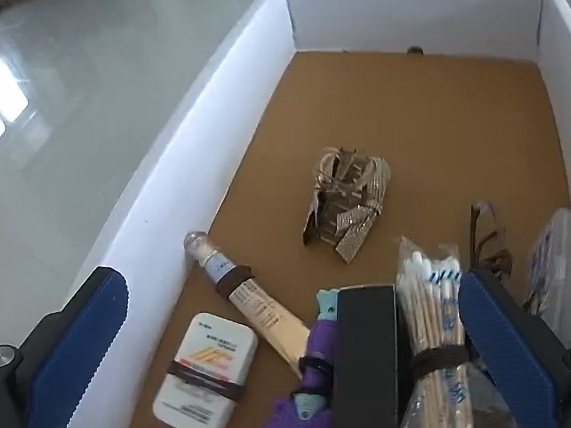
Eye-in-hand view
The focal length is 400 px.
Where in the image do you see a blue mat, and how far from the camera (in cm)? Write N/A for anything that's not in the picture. N/A
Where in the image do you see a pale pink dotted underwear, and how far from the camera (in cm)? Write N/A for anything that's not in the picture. N/A
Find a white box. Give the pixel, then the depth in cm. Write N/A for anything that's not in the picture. (x=195, y=122), 31.0 centimeters
